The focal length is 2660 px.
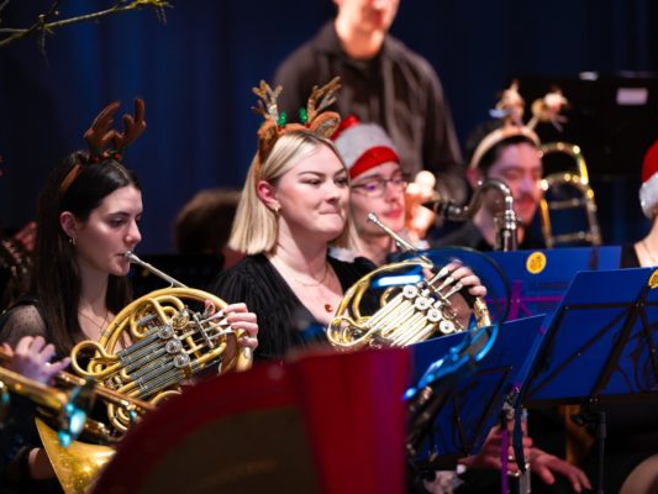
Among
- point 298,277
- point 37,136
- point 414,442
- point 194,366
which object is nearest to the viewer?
point 414,442

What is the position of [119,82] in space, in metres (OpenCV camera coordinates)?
(-1.06, -0.83, 13.47)

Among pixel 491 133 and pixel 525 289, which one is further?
pixel 491 133

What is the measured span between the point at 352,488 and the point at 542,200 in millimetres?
11255

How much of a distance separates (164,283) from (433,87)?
6145 millimetres

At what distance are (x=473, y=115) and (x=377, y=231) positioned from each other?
5.62 metres

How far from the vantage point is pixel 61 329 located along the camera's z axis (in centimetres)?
786

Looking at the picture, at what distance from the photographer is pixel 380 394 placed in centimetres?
441

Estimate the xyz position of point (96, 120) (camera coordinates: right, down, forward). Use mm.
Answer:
(-708, -386, 8108)

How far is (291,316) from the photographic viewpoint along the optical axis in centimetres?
873

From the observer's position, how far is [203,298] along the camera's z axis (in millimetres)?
7761

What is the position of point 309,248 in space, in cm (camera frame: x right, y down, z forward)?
(-7, 1, 911)

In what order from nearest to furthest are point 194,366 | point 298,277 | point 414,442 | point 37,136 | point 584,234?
point 414,442
point 194,366
point 298,277
point 37,136
point 584,234

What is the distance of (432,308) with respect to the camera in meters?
8.32

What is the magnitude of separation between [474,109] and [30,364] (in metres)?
11.1

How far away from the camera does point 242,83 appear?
1446 centimetres

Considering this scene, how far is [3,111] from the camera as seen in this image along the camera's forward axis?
11638mm

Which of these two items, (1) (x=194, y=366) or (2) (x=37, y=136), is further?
(2) (x=37, y=136)

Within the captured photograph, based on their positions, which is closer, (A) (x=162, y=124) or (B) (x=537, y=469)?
(B) (x=537, y=469)

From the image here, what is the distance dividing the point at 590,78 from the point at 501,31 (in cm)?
202

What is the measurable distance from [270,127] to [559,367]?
145 centimetres

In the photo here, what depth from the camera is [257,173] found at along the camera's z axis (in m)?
9.16

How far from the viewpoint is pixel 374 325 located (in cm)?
826
